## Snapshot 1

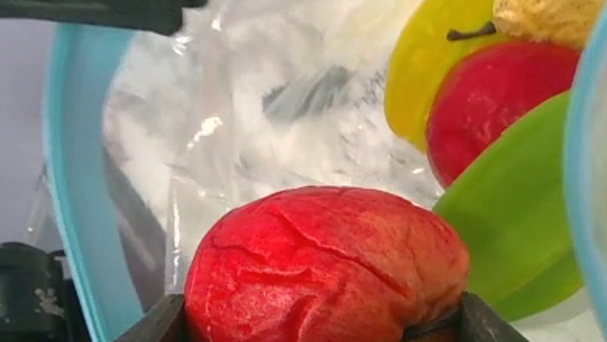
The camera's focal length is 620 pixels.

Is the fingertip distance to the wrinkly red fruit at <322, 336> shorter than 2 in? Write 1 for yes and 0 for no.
1
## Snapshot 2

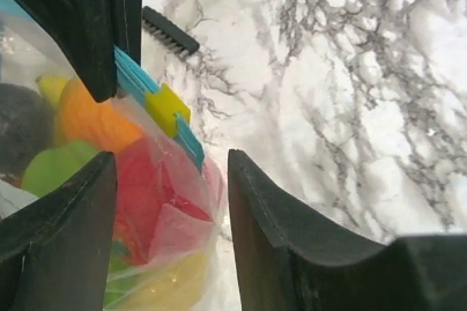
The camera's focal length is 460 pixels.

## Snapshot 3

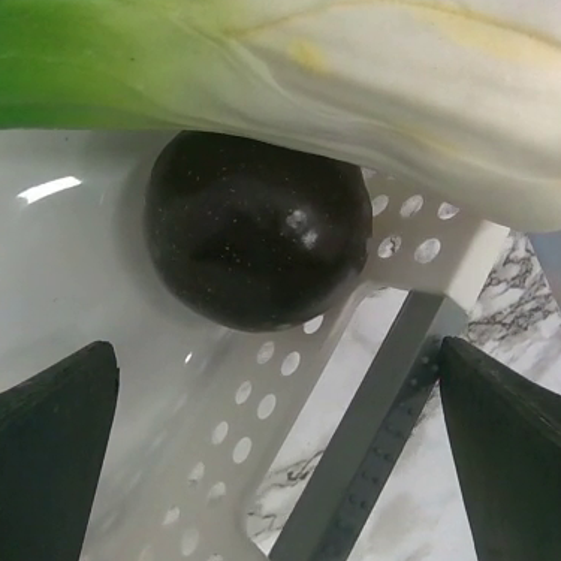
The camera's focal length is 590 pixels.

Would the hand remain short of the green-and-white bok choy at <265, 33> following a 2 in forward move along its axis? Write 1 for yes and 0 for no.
0
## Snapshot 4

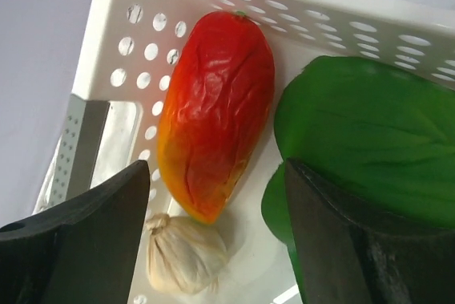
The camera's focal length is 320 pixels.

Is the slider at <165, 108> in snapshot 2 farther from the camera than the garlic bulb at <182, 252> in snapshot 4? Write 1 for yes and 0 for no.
0
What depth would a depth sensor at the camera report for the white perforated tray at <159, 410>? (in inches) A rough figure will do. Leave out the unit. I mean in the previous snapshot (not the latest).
8
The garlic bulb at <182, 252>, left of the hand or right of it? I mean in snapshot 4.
left
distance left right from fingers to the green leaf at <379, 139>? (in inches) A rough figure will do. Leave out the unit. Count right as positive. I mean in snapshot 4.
3
